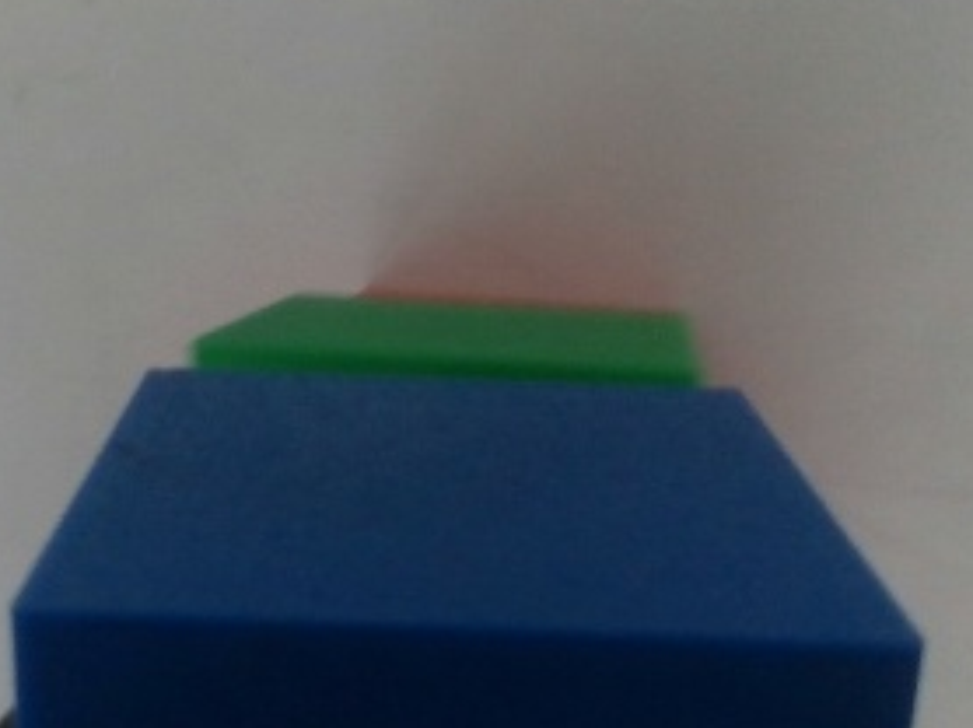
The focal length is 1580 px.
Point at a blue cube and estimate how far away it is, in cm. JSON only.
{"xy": [470, 642], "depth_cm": 9.4}
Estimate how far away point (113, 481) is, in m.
0.119
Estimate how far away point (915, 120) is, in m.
0.233
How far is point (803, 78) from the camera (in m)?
0.235
